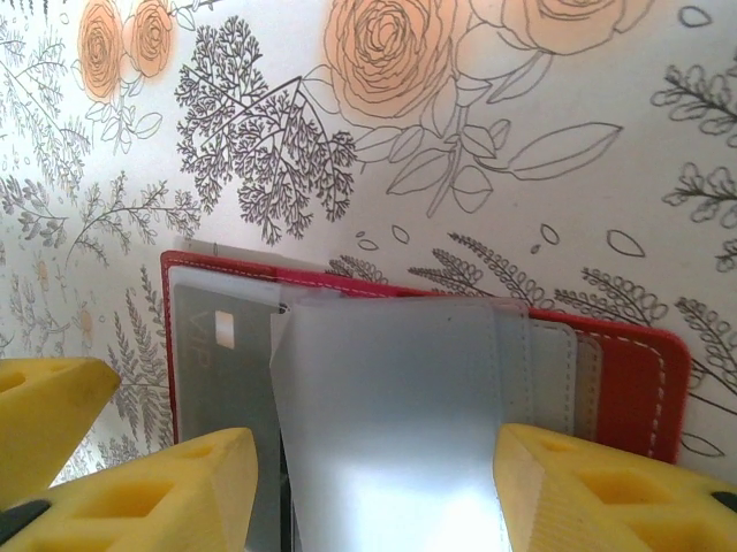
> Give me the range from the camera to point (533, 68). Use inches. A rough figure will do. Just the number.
3
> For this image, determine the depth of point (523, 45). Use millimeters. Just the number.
86
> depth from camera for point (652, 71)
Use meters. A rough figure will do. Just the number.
0.07
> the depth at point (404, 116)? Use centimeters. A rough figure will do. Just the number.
10
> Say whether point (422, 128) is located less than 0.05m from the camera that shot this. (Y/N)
N
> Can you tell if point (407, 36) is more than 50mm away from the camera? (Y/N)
Y
